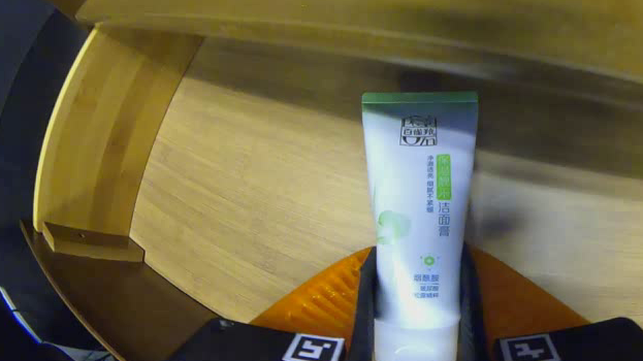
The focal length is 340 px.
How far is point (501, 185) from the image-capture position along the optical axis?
6.62 inches

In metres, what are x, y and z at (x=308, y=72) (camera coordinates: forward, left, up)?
(0.234, 0.012, 0.087)

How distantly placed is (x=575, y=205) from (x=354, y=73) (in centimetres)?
17.1

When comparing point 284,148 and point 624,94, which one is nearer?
point 624,94

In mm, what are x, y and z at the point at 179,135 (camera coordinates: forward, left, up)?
(275, 126, 37)

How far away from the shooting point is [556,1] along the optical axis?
0.060m

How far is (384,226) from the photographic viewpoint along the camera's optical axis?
0.409ft

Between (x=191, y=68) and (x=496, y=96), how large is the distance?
0.262 meters

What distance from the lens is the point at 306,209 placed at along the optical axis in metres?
0.218

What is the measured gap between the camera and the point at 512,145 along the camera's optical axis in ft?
0.551

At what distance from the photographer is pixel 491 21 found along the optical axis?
0.067 meters

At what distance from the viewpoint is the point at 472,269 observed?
11.6cm

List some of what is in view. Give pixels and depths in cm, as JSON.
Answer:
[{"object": "open drawer", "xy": [252, 188], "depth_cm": 23.7}]

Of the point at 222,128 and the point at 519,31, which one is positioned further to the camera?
the point at 222,128

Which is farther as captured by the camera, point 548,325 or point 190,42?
point 190,42

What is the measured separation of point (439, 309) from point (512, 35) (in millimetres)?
120

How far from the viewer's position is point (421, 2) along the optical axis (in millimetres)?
76

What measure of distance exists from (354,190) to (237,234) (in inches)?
3.76
